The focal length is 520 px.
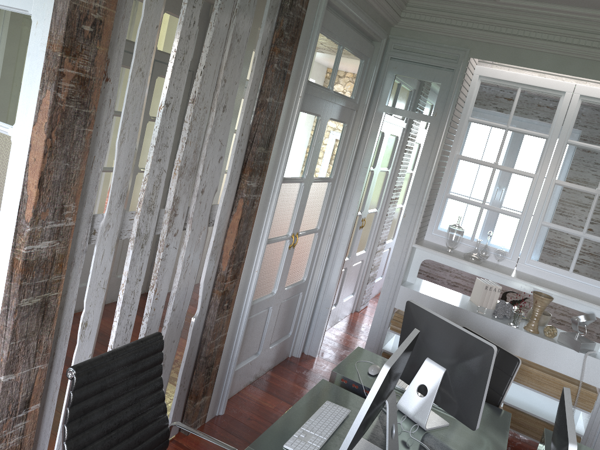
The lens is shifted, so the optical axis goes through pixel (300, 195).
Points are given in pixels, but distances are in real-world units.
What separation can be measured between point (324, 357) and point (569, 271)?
6.78 feet

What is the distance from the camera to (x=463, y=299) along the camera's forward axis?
164 inches

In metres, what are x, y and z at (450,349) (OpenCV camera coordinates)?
(0.67, 0.68, 2.31)

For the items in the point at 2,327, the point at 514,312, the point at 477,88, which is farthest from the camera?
the point at 477,88

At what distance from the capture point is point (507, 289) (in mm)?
7272

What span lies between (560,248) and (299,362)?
2.22 m

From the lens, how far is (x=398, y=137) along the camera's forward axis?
5.32 metres

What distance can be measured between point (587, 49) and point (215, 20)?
2.56 metres

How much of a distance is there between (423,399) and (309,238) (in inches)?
71.3

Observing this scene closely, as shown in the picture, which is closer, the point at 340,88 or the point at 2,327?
the point at 2,327

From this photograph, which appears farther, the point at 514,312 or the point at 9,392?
the point at 514,312

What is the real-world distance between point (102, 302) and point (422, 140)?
16.2 ft

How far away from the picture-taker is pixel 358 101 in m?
3.98

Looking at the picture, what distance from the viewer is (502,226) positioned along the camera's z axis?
409cm

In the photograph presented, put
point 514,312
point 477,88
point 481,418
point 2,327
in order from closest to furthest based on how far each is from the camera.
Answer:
point 2,327, point 481,418, point 514,312, point 477,88

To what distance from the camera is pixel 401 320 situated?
13.4ft

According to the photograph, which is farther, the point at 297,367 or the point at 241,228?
the point at 297,367

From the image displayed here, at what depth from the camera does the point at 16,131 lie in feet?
6.76

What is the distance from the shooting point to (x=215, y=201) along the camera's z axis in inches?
207

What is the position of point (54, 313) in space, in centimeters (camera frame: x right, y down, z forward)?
(-87, 42, 184)

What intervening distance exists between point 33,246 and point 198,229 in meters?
0.97

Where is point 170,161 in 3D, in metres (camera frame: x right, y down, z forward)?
(-1.15, -0.31, 4.60)

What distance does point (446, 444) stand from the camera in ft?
7.38
